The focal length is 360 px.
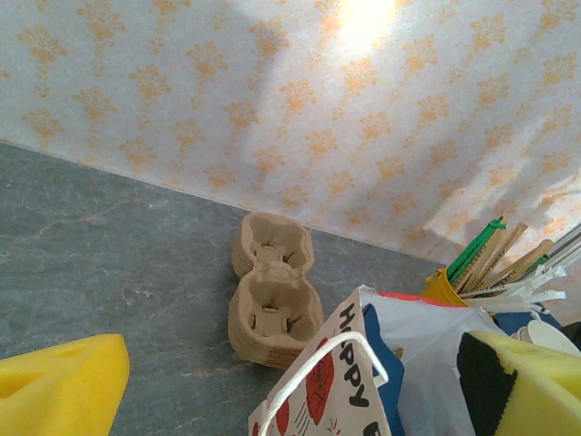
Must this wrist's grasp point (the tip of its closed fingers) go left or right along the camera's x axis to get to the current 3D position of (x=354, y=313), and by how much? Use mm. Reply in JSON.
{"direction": "right", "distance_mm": 43}

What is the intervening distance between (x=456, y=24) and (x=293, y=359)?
498mm

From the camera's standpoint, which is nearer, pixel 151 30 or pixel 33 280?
pixel 33 280

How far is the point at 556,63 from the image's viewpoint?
1.776ft

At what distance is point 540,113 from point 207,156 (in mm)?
569

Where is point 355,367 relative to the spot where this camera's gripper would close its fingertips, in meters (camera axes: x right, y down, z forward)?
(0.040, 0.054, 0.119)

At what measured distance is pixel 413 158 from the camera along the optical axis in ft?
2.113

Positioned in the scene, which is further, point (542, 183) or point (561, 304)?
point (561, 304)

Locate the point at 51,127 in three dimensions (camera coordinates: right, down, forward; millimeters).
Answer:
(-374, -145, 563)

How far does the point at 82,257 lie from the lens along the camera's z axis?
0.462 metres

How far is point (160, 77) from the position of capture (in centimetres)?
52.3

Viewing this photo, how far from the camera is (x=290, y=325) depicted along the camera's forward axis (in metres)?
0.456

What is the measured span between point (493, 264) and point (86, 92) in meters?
0.685

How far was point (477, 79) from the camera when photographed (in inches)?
21.70

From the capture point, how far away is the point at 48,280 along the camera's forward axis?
42.4 cm

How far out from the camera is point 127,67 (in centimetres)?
51.1

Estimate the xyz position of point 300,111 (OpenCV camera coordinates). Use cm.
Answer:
(2.4, -17.2, 57.1)

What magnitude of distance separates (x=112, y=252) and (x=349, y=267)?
400 mm

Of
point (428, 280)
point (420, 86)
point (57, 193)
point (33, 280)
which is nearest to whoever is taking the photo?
point (33, 280)

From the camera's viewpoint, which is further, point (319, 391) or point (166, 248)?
point (166, 248)

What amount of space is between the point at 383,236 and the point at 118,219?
520mm

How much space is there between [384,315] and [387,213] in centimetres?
48.2

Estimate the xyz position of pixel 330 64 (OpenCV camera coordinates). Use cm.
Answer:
(6.6, -22.7, 52.5)

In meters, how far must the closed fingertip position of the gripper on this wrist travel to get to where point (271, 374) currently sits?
0.393

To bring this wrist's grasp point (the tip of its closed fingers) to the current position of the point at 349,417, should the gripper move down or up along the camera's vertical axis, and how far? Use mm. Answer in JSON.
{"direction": "down", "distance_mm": 82}

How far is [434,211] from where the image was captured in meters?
0.731

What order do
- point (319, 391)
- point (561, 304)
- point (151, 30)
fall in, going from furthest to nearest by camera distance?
point (561, 304), point (151, 30), point (319, 391)
